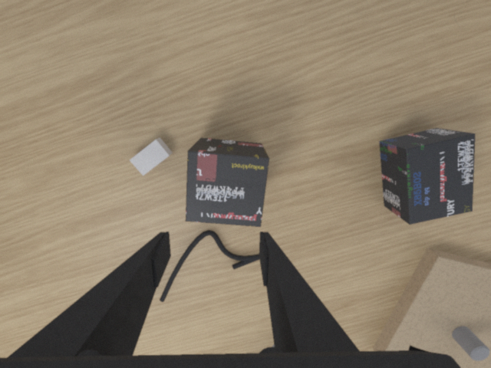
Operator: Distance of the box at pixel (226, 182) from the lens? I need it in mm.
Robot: Approximately 211 millimetres.
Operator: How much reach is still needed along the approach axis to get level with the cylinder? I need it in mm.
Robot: Approximately 114 millimetres.
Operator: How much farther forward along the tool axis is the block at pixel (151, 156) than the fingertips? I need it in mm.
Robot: Approximately 146 millimetres.
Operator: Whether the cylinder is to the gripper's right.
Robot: Yep.
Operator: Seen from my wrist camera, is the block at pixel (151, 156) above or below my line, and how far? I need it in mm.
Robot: 16 millimetres up.
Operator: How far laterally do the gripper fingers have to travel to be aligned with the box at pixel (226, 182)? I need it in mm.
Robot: 3 millimetres to the right.
